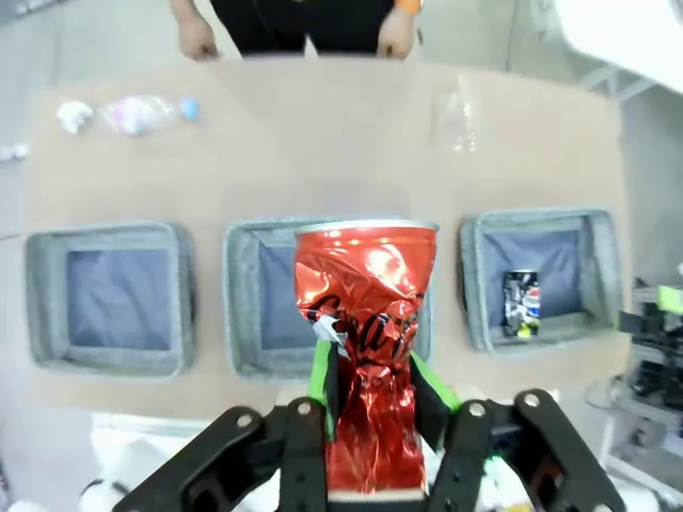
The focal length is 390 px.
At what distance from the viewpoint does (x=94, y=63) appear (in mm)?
1392

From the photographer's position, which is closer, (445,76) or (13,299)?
(445,76)

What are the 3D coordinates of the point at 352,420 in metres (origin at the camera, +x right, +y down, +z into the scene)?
(0.003, 0.057, 0.132)

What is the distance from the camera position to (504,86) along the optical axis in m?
0.636

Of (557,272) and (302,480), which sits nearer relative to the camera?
(302,480)

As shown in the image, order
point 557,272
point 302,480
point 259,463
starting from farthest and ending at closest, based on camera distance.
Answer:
point 557,272 > point 259,463 > point 302,480

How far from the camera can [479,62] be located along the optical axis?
1.624 meters

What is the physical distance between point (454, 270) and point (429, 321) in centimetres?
12.0

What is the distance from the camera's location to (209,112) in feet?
1.904

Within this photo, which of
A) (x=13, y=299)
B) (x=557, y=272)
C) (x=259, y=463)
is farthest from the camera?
(x=13, y=299)

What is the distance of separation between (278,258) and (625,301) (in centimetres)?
69.5

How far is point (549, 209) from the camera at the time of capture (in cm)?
55.5

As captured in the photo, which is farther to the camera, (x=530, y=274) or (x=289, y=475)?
(x=530, y=274)

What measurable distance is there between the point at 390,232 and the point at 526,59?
6.775ft

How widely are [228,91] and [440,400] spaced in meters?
0.616

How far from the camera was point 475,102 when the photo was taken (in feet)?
2.062

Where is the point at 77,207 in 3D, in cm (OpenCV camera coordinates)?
(-46.4, -9.6, 55.5)

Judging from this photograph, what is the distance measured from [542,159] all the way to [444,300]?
1.080ft

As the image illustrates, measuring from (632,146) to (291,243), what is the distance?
6.969ft

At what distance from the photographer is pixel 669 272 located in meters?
1.690

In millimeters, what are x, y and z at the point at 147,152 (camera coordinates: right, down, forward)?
(-328, -184, 570)

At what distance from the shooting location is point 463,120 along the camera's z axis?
0.625 m

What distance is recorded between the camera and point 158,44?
141.9 cm
